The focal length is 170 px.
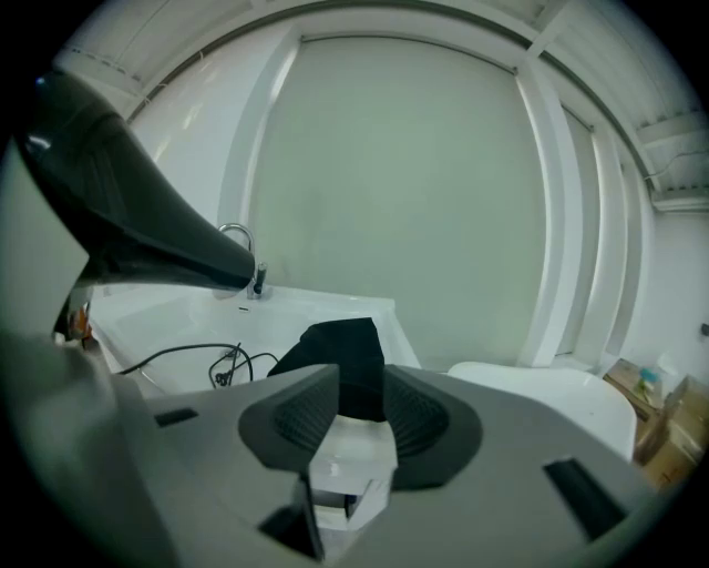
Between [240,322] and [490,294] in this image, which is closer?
[240,322]

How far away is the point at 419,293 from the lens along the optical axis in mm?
685

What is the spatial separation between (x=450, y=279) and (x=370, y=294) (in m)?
0.353

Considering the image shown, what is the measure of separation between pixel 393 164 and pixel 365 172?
128mm

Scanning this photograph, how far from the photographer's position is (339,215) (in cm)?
66.5

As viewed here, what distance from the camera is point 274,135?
0.627m

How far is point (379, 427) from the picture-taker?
16.8 cm

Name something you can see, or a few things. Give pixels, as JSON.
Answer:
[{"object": "black bag", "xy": [339, 356]}]

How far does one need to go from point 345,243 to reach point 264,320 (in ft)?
1.384

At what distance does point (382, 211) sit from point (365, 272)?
26.2 cm

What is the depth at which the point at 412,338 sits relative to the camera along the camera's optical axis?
0.714 m

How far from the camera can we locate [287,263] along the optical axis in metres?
0.711

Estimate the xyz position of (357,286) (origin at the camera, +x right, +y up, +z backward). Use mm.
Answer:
(2, -21, -701)

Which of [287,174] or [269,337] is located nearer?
[269,337]

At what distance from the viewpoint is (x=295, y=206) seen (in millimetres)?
674

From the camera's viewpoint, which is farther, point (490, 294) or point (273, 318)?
point (490, 294)

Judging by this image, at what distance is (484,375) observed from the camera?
512mm

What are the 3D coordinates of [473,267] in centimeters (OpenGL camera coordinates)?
(51.6, 6.2, -65.1)
